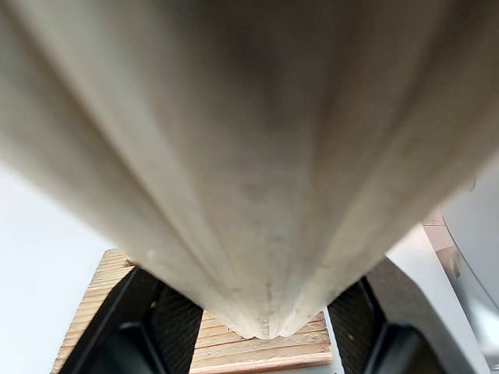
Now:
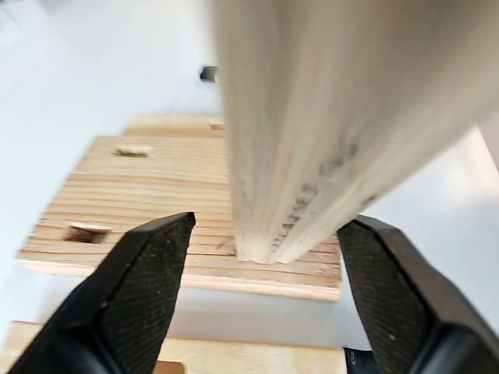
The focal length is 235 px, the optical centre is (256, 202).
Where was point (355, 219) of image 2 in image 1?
on the gripper
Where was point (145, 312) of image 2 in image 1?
on the gripper
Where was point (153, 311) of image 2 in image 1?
on the gripper
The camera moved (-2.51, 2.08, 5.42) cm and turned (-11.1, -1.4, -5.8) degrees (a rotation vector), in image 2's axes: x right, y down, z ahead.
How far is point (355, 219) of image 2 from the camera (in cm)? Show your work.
In image 1: it moves with the camera, so can't triangulate
Estimated depth ≈ 7.8 cm
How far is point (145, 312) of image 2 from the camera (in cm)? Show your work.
In image 1: it moves with the camera, so can't triangulate
Estimated depth ≈ 6.4 cm
